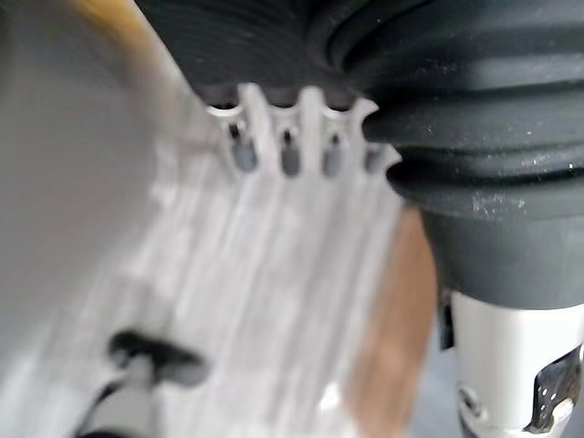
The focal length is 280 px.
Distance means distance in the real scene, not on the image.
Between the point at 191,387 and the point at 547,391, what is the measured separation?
2.120ft

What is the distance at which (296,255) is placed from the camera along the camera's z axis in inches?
25.05

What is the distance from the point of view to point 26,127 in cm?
15.5

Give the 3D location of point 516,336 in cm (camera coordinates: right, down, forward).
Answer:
(5.6, 2.9, 7.2)

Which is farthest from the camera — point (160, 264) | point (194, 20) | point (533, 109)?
point (160, 264)

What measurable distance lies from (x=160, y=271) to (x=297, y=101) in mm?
511

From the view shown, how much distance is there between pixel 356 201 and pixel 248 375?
0.476 m

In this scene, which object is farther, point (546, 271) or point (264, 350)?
point (264, 350)

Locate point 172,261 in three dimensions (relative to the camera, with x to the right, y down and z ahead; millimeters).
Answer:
(-251, 69, 543)

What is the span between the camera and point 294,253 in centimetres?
63.4

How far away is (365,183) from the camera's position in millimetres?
686

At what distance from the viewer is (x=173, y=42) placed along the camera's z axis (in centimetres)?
7.7

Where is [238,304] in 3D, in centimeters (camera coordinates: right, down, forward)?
(-13.3, 16.9, 59.9)

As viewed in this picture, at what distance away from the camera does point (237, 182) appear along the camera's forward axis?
0.572 metres

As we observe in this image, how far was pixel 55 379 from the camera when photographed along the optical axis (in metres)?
0.495

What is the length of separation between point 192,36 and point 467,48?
0.067 m

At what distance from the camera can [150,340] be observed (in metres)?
0.540

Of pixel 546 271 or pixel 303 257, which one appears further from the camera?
pixel 303 257

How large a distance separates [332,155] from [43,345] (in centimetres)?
62.7

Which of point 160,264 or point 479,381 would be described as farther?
point 160,264

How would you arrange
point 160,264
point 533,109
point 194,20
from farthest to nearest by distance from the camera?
point 160,264 → point 194,20 → point 533,109

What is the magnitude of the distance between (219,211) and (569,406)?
0.549 metres

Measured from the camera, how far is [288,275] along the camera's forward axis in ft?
2.082
